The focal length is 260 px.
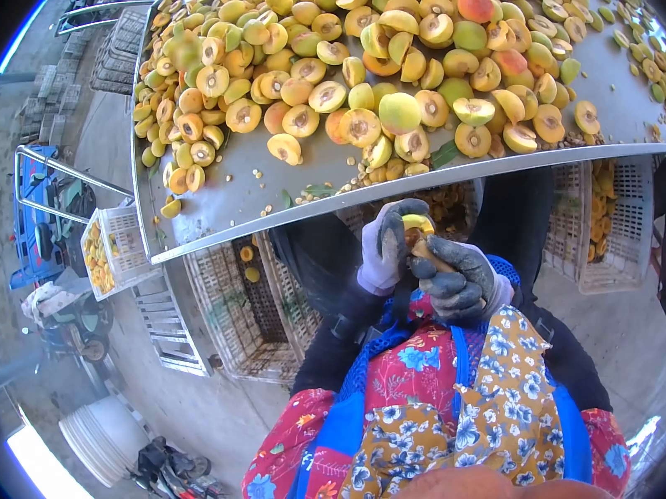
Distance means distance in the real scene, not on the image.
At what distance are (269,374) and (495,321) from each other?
802 millimetres

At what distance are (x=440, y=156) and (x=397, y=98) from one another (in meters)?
0.126

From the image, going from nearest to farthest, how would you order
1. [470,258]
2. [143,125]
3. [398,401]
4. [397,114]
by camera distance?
[398,401] → [470,258] → [397,114] → [143,125]

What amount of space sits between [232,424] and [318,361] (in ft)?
5.737

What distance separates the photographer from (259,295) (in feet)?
3.386

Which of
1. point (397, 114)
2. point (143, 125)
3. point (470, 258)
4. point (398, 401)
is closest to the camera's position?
point (398, 401)

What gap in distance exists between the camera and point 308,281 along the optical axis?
0.516 metres

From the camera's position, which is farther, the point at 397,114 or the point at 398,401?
the point at 397,114

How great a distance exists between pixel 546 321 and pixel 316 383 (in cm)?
33.7

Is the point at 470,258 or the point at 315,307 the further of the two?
the point at 315,307

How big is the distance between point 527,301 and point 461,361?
0.479 feet

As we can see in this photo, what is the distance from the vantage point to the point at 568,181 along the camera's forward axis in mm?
454

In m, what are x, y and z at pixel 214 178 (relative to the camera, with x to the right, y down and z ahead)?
(-0.266, -0.158, 0.512)

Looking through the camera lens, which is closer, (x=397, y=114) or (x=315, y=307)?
(x=397, y=114)

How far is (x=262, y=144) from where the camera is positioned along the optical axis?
0.457m

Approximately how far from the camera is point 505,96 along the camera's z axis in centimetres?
25.6

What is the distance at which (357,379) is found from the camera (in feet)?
0.816

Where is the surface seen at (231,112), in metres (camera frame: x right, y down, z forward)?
(-0.200, -0.264, 0.416)

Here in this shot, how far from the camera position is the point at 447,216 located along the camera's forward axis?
26.67 inches

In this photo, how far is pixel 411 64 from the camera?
300 mm

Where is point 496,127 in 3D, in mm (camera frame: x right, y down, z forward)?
(255, -194, 308)

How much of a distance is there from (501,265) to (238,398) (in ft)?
5.083

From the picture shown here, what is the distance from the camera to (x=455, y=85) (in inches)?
12.33
